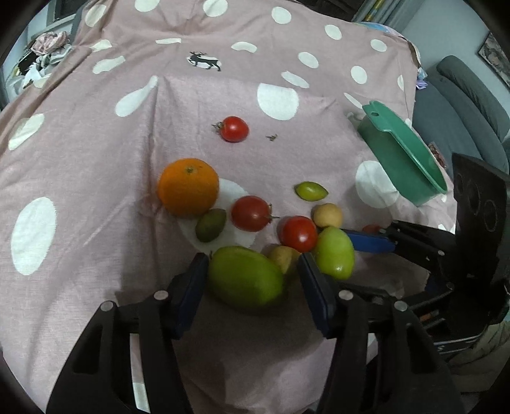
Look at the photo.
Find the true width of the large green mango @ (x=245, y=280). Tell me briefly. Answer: The large green mango @ (x=245, y=280) is approximately 4.4 cm in width.
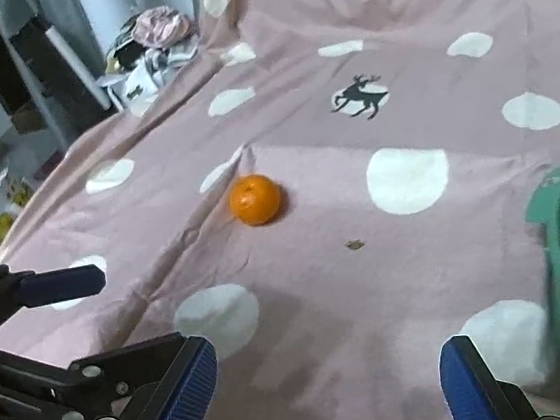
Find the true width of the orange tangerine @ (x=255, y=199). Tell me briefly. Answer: The orange tangerine @ (x=255, y=199) is approximately 4.4 cm in width.
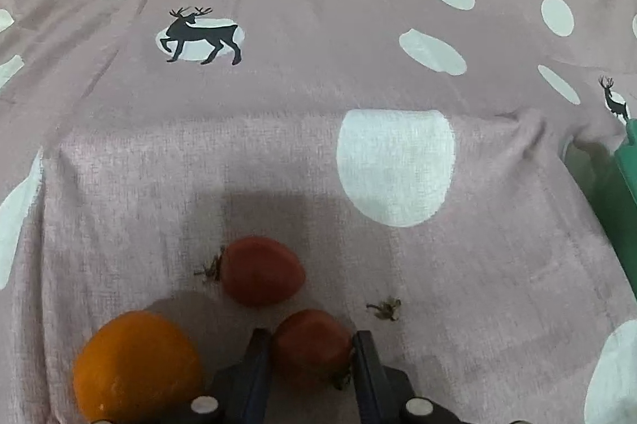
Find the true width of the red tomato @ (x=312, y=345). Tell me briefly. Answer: The red tomato @ (x=312, y=345) is approximately 2.6 cm in width.
